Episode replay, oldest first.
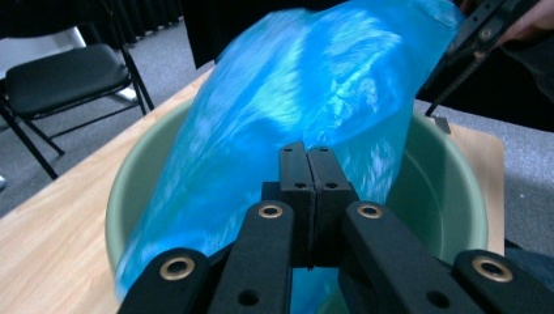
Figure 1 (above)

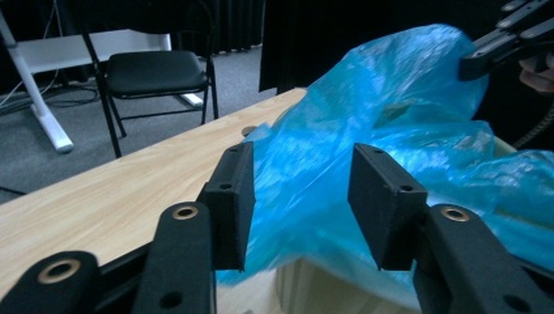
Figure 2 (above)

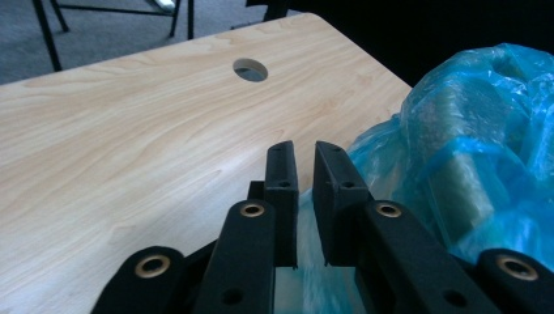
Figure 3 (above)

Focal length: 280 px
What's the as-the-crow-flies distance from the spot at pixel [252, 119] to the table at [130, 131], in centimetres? 13.2cm
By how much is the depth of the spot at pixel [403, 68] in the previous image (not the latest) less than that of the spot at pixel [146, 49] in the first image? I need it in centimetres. 191.8cm
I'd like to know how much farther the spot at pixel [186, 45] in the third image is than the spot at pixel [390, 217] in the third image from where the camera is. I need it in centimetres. 31.6cm
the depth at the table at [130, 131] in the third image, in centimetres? 27.9cm
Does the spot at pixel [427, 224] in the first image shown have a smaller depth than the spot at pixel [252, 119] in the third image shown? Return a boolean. True
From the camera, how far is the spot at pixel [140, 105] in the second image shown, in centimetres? 171.7cm
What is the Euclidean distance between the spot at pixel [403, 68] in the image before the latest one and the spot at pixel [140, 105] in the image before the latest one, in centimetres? 178.5cm
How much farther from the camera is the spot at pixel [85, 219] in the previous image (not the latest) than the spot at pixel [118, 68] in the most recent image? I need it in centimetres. 5.2cm
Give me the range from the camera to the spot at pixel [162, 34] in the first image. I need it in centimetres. 229.7cm
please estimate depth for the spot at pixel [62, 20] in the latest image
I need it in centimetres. 109.8cm
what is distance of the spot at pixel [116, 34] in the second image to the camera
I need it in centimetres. 165.3cm
